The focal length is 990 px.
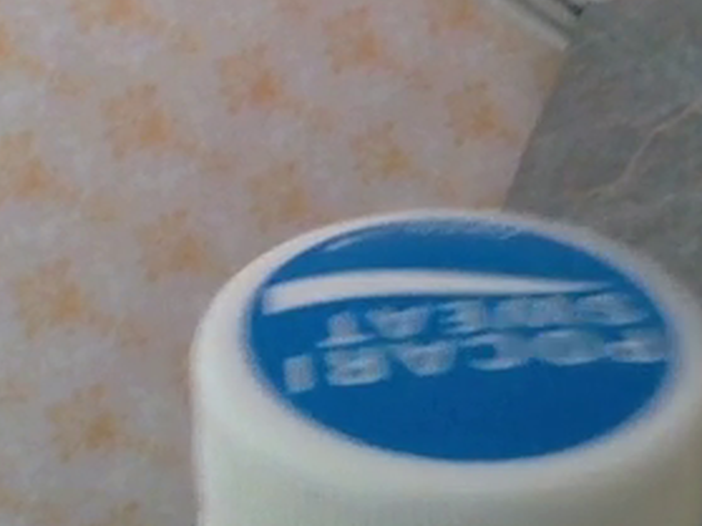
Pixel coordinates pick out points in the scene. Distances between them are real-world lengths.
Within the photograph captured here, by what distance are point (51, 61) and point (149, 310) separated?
0.632 feet

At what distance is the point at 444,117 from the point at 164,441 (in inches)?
13.53

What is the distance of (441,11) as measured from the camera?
32.01 inches

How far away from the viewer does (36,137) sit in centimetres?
69.7

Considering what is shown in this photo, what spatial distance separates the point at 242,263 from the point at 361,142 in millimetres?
137

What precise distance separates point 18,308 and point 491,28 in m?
0.444

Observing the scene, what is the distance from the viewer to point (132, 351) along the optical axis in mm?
729

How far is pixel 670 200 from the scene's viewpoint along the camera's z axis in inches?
23.61

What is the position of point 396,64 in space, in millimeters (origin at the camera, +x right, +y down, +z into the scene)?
(37, -163, 800)

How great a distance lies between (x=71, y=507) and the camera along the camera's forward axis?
0.717m

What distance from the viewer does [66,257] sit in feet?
2.324

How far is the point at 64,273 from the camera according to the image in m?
0.708

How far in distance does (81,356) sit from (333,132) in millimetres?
257

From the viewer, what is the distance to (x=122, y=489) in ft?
2.395

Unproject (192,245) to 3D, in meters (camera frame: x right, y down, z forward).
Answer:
(-0.119, -0.014, 0.743)

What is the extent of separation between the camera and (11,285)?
695 mm

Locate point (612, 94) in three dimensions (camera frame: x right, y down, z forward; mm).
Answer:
(191, -123, 710)

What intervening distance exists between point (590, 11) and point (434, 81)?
139mm
